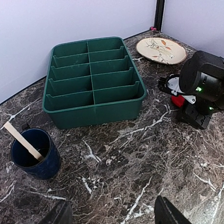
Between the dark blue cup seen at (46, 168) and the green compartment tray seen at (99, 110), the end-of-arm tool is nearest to the dark blue cup.
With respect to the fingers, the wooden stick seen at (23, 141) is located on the left.
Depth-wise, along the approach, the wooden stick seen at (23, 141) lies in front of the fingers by 200 mm.
